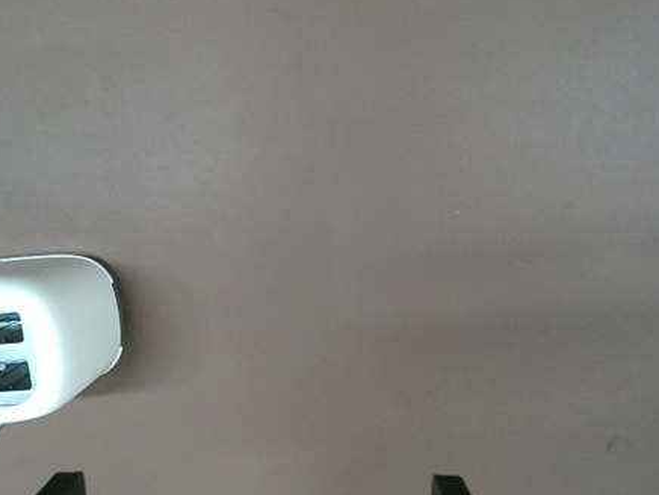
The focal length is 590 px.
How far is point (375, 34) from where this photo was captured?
61.1 centimetres

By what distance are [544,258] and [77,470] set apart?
0.57 metres

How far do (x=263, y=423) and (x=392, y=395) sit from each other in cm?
14.7

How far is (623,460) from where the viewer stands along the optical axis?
66.2 cm

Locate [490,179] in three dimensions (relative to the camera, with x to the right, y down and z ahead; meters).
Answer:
(0.167, -0.070, 0.628)

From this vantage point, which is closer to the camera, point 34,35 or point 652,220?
point 34,35

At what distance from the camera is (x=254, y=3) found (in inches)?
23.79

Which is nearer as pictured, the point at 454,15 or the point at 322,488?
the point at 454,15

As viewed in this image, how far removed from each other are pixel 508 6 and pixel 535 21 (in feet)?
0.10

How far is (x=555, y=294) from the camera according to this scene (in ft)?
2.10

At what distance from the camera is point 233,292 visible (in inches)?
24.80

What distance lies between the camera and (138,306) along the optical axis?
62.8 cm

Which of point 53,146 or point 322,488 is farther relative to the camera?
point 322,488

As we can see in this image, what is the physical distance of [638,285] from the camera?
2.111 feet

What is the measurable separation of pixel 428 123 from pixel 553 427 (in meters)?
0.36

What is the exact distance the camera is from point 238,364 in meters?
0.64

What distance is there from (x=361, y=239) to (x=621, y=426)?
0.36 meters

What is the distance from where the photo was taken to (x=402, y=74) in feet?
2.02

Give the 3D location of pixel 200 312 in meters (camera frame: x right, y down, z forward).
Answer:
(-0.142, 0.071, 0.631)

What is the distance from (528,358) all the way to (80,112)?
546 mm

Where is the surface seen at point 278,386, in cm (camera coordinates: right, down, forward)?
(-5.7, 15.5, 64.1)
